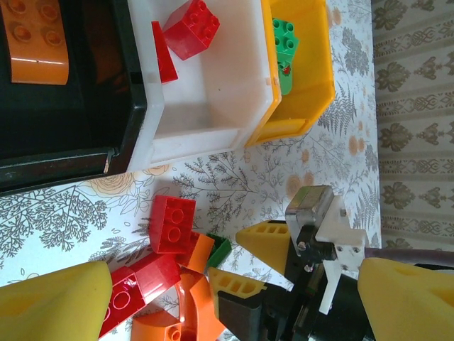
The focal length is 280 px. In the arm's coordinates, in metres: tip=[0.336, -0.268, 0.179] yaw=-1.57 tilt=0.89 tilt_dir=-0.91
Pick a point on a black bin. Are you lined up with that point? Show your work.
Black bin: pixel (64, 160)
Spot straight below the gripper: (85, 225)
Offset right in the image ≈ -0.024 m
Offset up in the image ≈ 0.045 m
Image right, in the arm's axes = (cos(yaw), sin(yaw)) = (cos(-1.57), sin(-1.57)) = (0.001, -1.000)
Image up, in the arm's axes = (-sin(yaw), cos(yaw)) = (1.000, 0.001)
Move = offset right × image right + offset up × image up = -0.024 × (0.001, -1.000) + 0.045 × (1.000, 0.001) = (0.045, 0.024) m
New position = tip + move = (0.336, -0.268) + (0.045, 0.024) = (0.381, -0.244) m
Length of the move = √(0.045² + 0.024²) = 0.051 m
Lined up (within 0.02 m)? 0.051 ≥ 0.02, so no
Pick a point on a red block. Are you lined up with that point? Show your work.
Red block: pixel (190, 27)
Spot straight below the gripper: (85, 225)
Offset right in the image ≈ 0.066 m
Offset up in the image ≈ 0.160 m
Image right, in the arm's axes = (cos(yaw), sin(yaw)) = (cos(-1.57), sin(-1.57)) = (0.001, -1.000)
Image up, in the arm's axes = (-sin(yaw), cos(yaw)) = (1.000, 0.001)
Move = offset right × image right + offset up × image up = 0.066 × (0.001, -1.000) + 0.160 × (1.000, 0.001) = (0.160, -0.066) m
New position = tip + move = (0.336, -0.268) + (0.160, -0.066) = (0.496, -0.334) m
Length of the move = √(0.160² + (-0.066)²) = 0.173 m
Lined up (within 0.02 m)? 0.173 ≥ 0.02, so no
